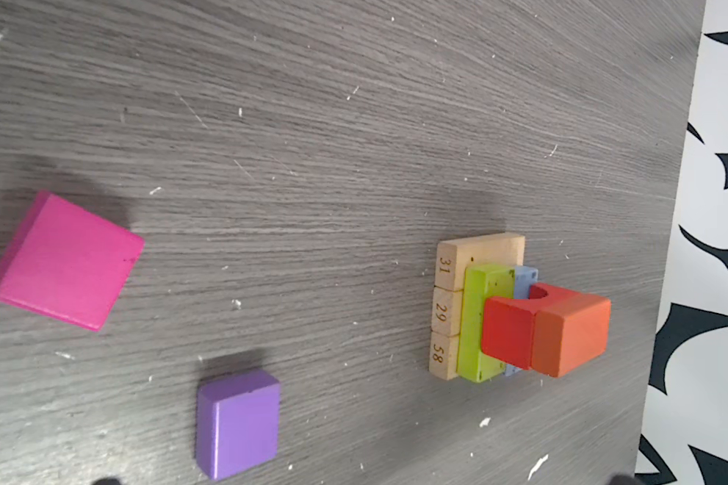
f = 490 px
In terms of the image's left and right, which way does the purple cube at (236, 403) go to reach the lime green block at (485, 278)?
Right
Is the purple cube at (236, 403) thinner than 1 centimetre across?
No
Look at the lime green block at (485, 278). Is the magenta cube at (59, 275) farther from the camera than that, or closer?
Closer
depth check: moving the purple cube at (236, 403) to the lime green block at (485, 278), does it go closer to the camera or farther from it?
Farther
Getting the magenta cube at (59, 275) to the lime green block at (485, 278) means moving it which way on screen, right or left?
Right
In the image, to move the lime green block at (485, 278) to the purple cube at (236, 403), is the direction down or up?
Down
